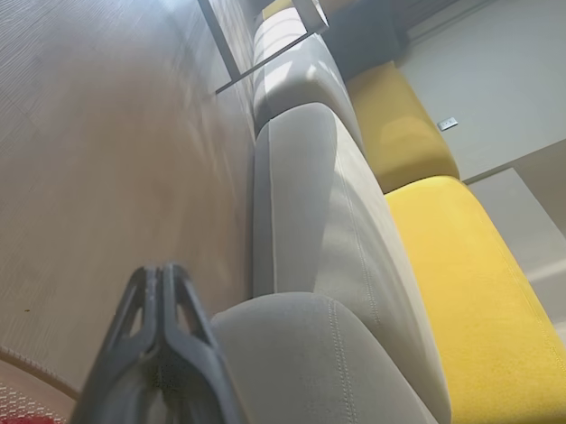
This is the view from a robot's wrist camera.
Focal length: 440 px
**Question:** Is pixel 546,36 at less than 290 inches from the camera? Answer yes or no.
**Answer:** yes

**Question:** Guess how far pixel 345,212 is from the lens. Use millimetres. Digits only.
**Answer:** 1281

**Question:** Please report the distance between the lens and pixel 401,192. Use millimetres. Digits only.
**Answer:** 2132

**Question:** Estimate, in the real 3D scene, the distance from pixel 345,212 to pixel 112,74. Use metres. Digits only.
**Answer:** 0.722

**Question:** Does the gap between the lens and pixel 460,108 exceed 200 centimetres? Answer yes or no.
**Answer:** yes

